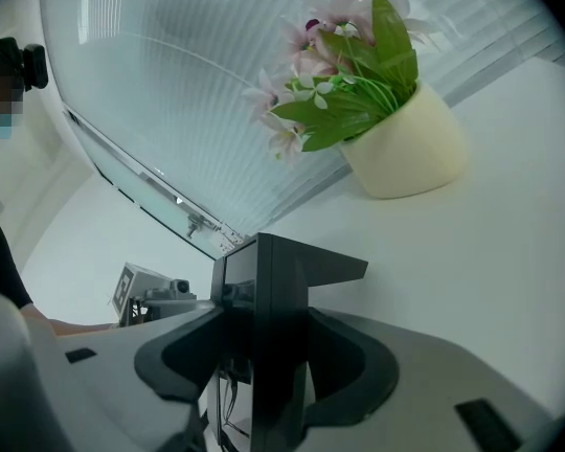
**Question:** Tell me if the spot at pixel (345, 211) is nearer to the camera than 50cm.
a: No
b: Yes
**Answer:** b

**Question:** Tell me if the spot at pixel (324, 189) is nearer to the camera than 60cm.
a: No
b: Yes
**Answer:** b

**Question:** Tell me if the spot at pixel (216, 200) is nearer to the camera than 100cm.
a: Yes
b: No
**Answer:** a

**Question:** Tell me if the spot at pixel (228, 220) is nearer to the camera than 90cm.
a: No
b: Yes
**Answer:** b

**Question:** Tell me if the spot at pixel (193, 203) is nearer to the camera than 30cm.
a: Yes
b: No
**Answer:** b

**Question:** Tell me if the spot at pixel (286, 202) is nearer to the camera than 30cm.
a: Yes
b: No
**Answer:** b

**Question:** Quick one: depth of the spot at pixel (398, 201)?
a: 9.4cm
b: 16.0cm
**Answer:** b

